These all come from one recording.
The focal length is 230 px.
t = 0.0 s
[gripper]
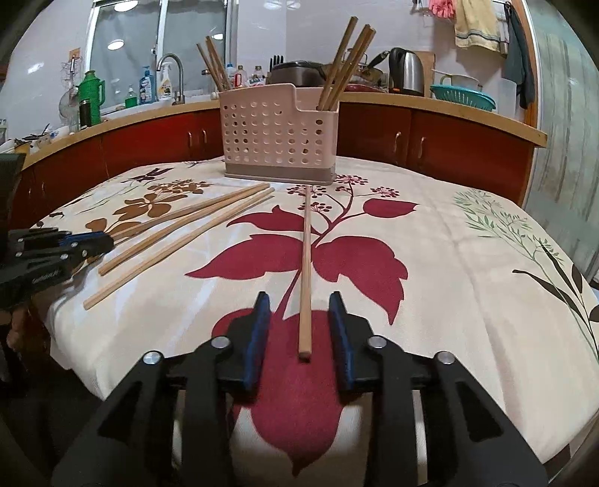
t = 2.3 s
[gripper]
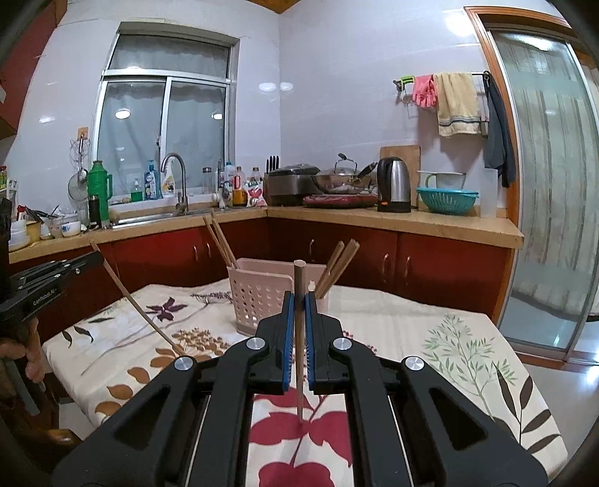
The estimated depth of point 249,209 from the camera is one hundred twenty centimetres.
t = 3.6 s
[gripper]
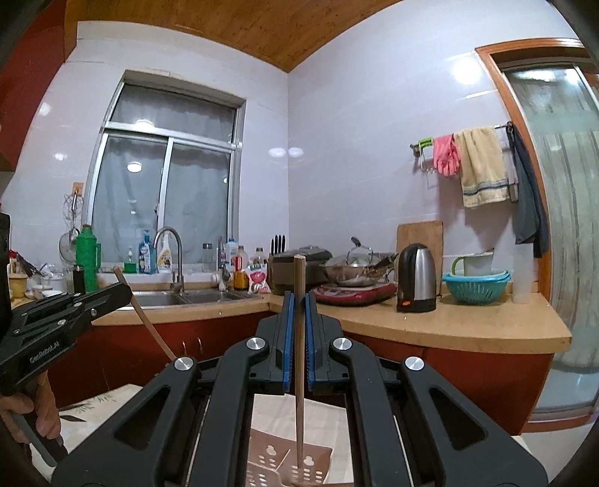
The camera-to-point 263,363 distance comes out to seven centimetres.
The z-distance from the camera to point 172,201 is one hundred forty-six centimetres.
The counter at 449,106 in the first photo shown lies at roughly forty-five centimetres from the camera.
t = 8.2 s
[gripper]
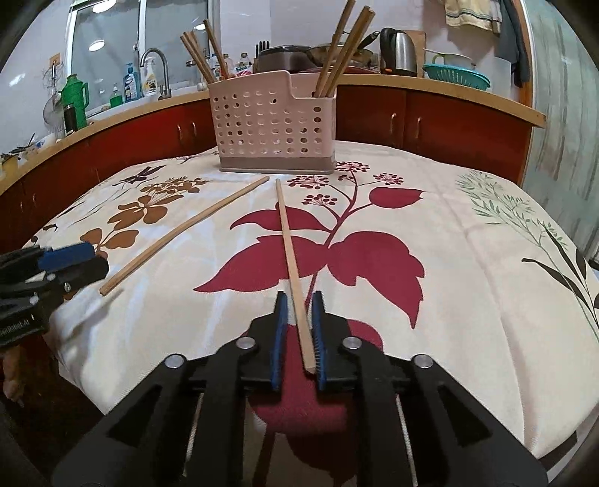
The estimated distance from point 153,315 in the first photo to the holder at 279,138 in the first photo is twenty-eight centimetres.
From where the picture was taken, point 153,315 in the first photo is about twelve centimetres away.
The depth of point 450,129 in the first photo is forty-eight centimetres.
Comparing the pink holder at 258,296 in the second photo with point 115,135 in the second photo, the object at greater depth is point 115,135 in the second photo.
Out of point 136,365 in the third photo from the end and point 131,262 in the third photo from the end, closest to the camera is point 136,365 in the third photo from the end.
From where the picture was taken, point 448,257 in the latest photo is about sixteen centimetres away.
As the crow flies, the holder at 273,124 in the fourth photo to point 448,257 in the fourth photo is twenty-six centimetres.
